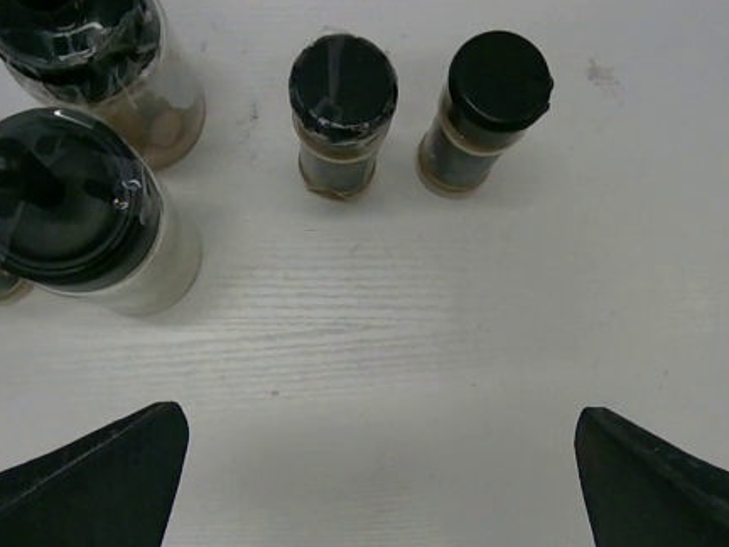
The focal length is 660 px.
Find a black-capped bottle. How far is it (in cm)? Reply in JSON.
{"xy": [71, 21], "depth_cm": 22.4}
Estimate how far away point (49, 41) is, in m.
0.225
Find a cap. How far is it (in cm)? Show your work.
Position in the image: (341, 83)
Endpoints: (289, 88), (397, 88)
Span in the image = 397 - 289 = 108 px
Real span ≈ 4.0 cm
Distance from the camera = focal length · real span / span in the image = 660 · 4.0 / 108 = 24.4 cm
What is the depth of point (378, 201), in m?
0.348
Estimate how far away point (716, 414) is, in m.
0.364
